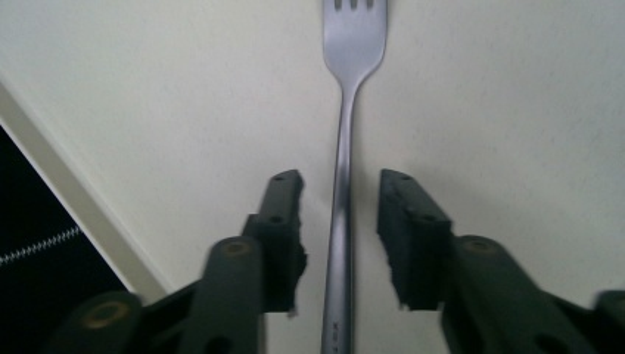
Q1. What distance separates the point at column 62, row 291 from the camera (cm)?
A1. 19 cm

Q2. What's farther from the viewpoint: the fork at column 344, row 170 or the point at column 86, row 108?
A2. the point at column 86, row 108

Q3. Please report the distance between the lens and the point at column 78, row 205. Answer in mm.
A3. 161 mm

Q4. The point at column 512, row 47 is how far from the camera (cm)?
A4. 11 cm

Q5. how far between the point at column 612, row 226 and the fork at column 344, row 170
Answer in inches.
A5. 4 in

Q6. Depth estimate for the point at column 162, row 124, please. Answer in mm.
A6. 152 mm

